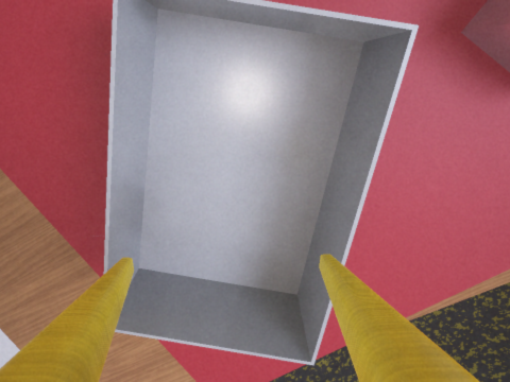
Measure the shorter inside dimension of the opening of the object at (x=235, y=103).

0.124 m.

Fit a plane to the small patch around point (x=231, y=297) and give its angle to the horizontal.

90°.

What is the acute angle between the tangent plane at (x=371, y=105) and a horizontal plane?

90°.

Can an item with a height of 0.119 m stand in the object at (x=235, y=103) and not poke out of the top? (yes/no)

No.

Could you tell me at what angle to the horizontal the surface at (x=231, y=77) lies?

0°.

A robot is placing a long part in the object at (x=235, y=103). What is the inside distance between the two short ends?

0.181 m.

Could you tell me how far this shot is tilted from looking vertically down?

19°.

